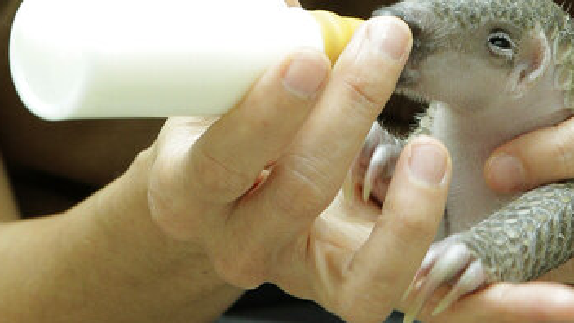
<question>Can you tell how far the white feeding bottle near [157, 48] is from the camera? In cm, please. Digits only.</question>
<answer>72.4</answer>
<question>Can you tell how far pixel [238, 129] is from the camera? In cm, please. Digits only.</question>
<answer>75.1</answer>
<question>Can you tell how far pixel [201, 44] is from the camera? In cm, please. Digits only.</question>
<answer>73.6</answer>
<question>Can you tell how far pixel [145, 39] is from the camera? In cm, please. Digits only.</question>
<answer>72.1</answer>
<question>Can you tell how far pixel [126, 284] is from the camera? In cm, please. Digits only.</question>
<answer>92.0</answer>
